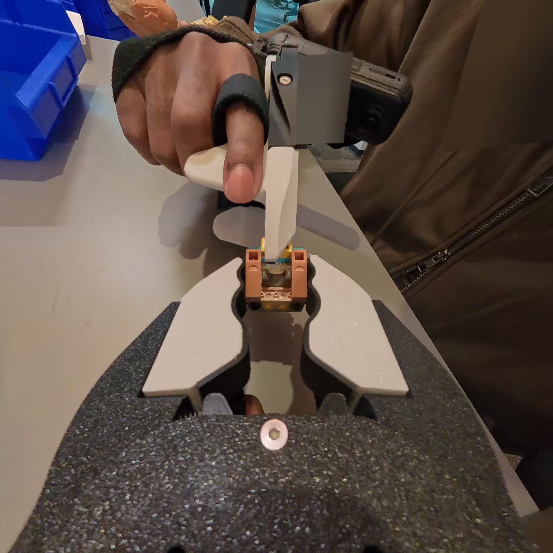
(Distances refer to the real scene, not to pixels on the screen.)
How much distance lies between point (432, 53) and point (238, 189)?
250 millimetres

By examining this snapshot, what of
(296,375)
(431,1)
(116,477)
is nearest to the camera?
(116,477)

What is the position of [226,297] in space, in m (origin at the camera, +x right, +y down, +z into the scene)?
(-0.020, 0.008, 0.096)

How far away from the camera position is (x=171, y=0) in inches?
37.65

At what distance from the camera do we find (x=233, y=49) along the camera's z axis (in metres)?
0.131

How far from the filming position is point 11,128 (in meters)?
0.200

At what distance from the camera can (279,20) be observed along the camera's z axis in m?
3.103

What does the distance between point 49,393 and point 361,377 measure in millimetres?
175

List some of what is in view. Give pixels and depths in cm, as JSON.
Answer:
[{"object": "grey table", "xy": [90, 269], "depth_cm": 18.2}, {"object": "blue bin", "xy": [32, 90], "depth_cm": 20.5}, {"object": "small lego build", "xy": [276, 281], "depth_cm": 12.9}, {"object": "brown zipped jacket", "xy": [463, 209], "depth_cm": 21.0}]

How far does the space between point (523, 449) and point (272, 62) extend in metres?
0.408

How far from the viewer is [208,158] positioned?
0.124 metres

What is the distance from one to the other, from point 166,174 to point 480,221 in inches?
12.40

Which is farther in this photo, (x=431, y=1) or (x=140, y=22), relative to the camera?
(x=140, y=22)

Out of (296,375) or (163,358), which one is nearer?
(163,358)

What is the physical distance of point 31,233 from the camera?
18.7 cm

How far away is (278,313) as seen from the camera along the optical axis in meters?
0.197

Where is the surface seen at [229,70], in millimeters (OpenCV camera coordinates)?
(-26, -114, 128)

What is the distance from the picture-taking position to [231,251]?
0.732 feet
